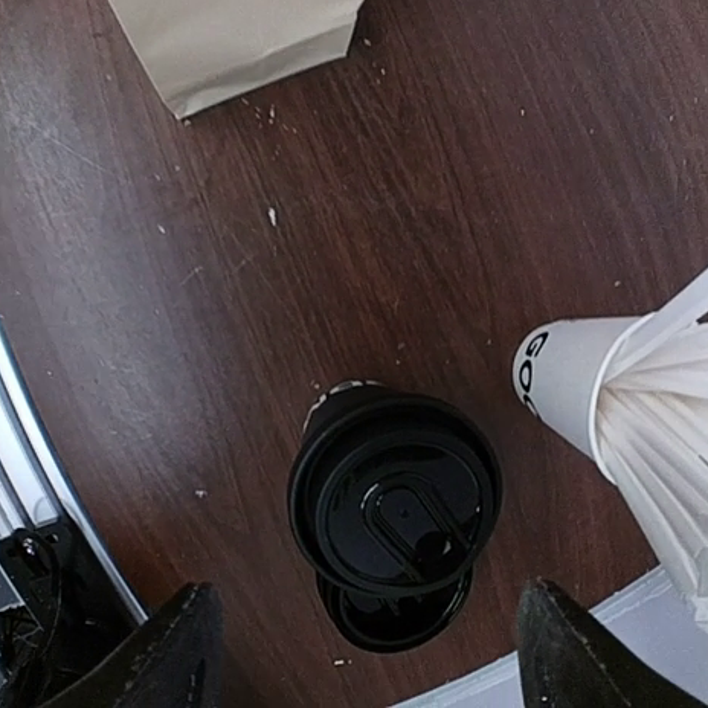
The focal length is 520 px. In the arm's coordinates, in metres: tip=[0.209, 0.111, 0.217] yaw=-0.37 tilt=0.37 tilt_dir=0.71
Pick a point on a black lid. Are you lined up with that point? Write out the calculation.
Black lid: pixel (374, 623)
Going straight down, the gripper lands at: (318, 461)
Error right in the image ≈ 0.034 m
Error up in the image ≈ -0.125 m
Image right, in the arm's axes = (cos(yaw), sin(yaw)) = (cos(-0.37), sin(-0.37)) = (0.932, -0.362)
Image up, in the arm's axes = (-sin(yaw), cos(yaw)) = (0.362, 0.932)
Move = error right × image right + error up × image up = 0.034 × (0.932, -0.362) + (-0.125) × (0.362, 0.932) = (-0.014, -0.129) m
Target = tip + move = (0.209, 0.111) + (-0.014, -0.129) = (0.195, -0.018) m
Distance to move = √((-0.014)² + (-0.129)²) = 0.130 m
Lined up (within 0.02 m)? 0.130 ≥ 0.02, so no
